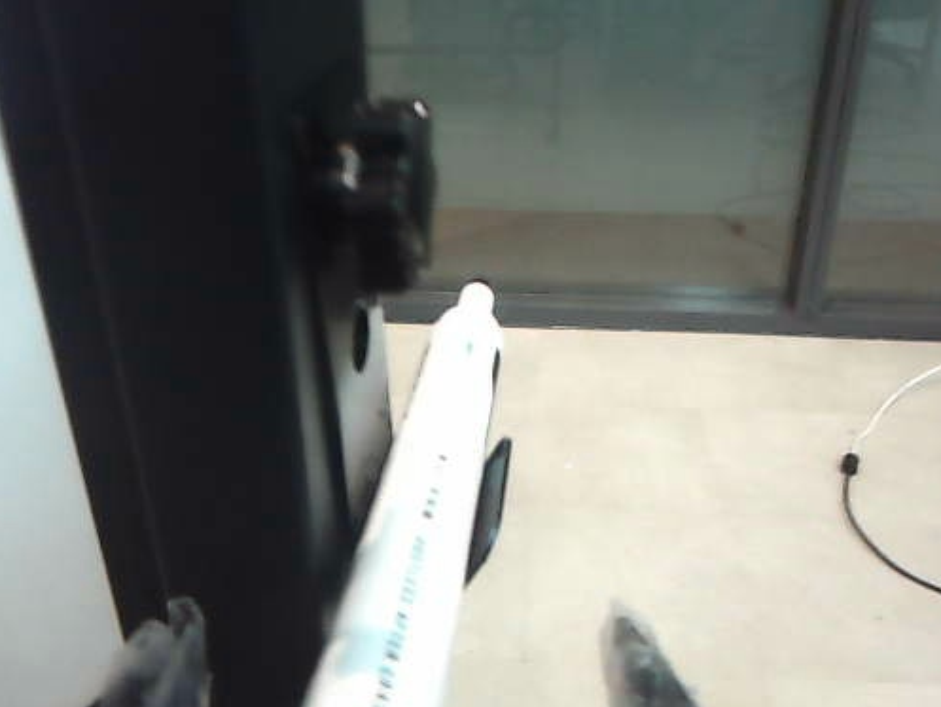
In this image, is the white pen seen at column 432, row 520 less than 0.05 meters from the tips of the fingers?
Yes.
